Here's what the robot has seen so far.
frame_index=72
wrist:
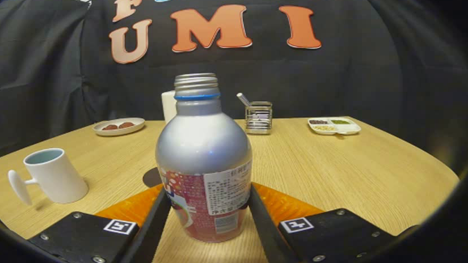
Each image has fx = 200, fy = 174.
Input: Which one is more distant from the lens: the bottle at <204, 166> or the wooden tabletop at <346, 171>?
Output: wooden tabletop
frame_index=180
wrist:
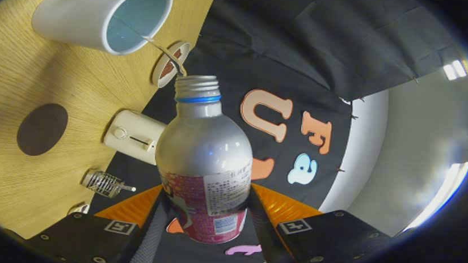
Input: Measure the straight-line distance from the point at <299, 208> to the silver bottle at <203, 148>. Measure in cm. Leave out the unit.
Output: 7.3
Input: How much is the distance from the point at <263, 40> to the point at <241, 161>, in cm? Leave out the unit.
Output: 109.7
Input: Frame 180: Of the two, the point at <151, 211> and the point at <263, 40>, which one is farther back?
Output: point at <263, 40>
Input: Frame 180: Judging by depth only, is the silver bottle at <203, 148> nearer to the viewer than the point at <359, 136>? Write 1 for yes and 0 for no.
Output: 1
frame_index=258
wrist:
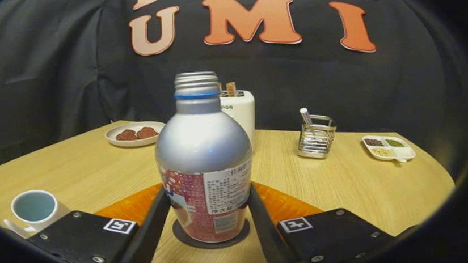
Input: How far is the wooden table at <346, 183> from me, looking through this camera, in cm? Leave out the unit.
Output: 24.9
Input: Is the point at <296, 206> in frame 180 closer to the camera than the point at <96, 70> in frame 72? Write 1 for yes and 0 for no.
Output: 1
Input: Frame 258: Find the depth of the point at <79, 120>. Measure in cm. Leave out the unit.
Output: 81.5
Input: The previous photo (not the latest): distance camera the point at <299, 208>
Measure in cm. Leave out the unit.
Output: 10.2
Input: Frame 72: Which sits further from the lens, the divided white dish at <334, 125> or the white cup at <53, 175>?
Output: divided white dish
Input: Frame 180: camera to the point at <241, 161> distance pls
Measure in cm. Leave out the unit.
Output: 10.7
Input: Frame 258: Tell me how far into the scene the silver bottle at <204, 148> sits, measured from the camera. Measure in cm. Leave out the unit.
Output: 9.7
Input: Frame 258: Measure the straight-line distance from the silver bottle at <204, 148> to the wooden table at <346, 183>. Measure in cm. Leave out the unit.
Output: 25.7
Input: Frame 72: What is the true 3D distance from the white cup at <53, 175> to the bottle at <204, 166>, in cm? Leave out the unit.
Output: 18.8
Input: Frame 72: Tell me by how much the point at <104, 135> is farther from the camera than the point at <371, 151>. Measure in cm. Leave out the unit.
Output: 19.6
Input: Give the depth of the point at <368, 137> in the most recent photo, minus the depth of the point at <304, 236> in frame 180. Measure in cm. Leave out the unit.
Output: 34.2
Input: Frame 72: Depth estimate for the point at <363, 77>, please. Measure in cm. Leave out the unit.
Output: 60.0
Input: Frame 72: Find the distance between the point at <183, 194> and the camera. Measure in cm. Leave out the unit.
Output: 10.6
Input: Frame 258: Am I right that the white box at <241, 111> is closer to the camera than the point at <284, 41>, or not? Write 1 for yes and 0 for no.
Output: 1
